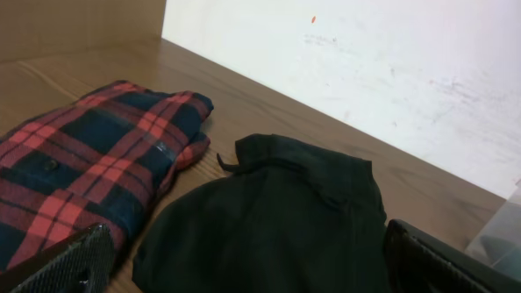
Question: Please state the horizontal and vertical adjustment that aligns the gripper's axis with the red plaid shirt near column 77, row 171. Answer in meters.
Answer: Aligning the claw with the red plaid shirt near column 77, row 171 in the tool frame takes 0.138 metres to the left and 0.059 metres down.

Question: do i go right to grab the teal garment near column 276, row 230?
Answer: yes

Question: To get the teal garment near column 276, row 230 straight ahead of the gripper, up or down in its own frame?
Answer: In the gripper's frame, the vertical direction toward the teal garment near column 276, row 230 is down.

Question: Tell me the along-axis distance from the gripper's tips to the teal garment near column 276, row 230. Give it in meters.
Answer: About 0.118 metres.

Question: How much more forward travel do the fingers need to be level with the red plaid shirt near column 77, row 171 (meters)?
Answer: About 0.129 metres, forward only.

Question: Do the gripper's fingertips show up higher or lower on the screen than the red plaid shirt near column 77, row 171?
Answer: In the image, the gripper's fingertips appear lower than the red plaid shirt near column 77, row 171.

